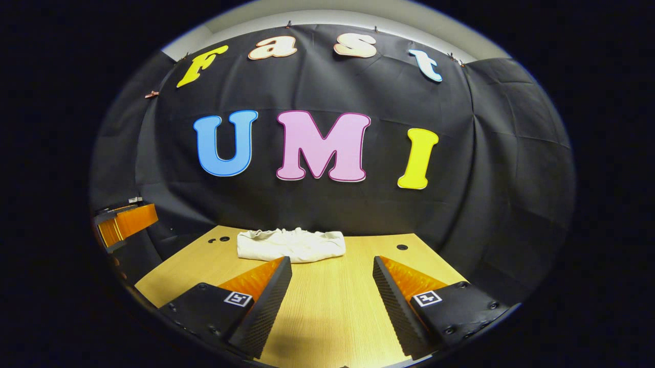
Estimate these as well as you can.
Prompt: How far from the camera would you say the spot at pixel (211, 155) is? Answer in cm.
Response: Approx. 55.5cm.

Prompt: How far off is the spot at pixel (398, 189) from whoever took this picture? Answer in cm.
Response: Approx. 68.2cm.

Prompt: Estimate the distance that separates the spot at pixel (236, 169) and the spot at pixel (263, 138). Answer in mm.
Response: Approx. 187mm.

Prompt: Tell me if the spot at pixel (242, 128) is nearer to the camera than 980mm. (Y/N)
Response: Y.

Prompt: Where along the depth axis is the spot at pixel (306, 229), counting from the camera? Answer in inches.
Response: Approx. 30.9in.

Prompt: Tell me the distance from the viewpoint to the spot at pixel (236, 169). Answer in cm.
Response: Approx. 59.8cm.

